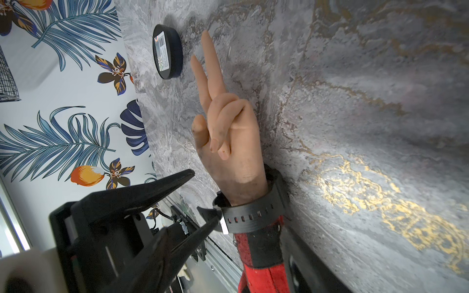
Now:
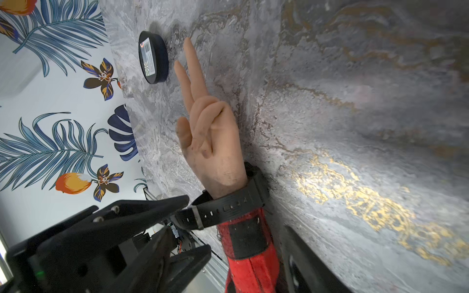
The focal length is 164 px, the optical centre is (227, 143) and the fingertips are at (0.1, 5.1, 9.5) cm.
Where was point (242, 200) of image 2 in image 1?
[262, 208]
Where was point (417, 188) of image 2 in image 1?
out of view
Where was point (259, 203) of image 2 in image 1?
[281, 211]
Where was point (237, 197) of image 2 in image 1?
[258, 205]
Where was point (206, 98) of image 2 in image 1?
[225, 96]
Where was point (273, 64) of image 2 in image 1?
[302, 59]
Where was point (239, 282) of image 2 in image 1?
[257, 292]
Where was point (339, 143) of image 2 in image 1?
[378, 150]
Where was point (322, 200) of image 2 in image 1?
[352, 211]
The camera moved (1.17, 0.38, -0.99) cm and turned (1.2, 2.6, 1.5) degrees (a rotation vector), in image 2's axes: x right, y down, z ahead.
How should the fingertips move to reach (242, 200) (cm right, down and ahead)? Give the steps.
Match in image 1: (262, 208)
Lens distortion: small
Corrected for the turn = (262, 208) rotated by (-1.2, -2.6, -1.5) degrees = (256, 211)
Disparity in x = 256 - 242 = 14 px
Pixels from centre = 256 - 227 = 29 px
Depth = (focal length * move right - pixels from centre * move ahead) / disparity = (164 * 1.17 - 29 * (-0.99)) / 14 = (191.88 - (-28.71)) / 14 = 220.59 / 14 = 15.8 cm
Right of the camera ≈ 1.4 cm
Down from the camera ≈ 5.2 cm
Offset = (right, down, depth) - fingertips = (1.4, 5.2, 15.8) - (0.1, 5.1, 9.5) = (1.3, 0.1, 6.3) cm
Would closing now pinch that exact spot? no
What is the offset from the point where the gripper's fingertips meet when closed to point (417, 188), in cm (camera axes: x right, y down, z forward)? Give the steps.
Match in image 1: out of view, so can't triangulate
Depth by eye ≈ 10.2 cm
Right of the camera ≈ 11.9 cm
Down from the camera ≈ 2.6 cm
Offset = (right, down, depth) - fingertips = (11.9, 2.6, 10.2) - (0.1, 5.1, 9.5) = (11.8, -2.5, 0.7) cm
Would closing now pinch that exact spot? no
